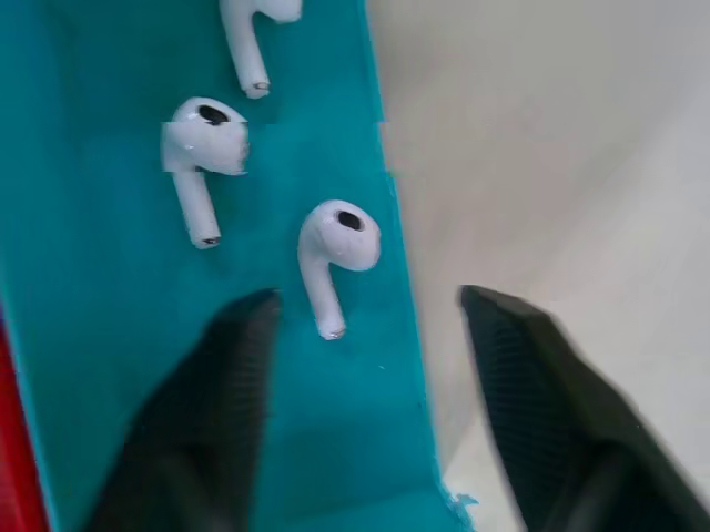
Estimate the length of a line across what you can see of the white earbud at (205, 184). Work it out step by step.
Real span ≈ 4.1 cm
Edge pixels: (205, 98), (205, 248)
Span in the image = 248 - 98 = 150 px
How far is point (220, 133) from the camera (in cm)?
11.0
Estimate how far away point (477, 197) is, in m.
0.142
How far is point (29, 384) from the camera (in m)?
0.097
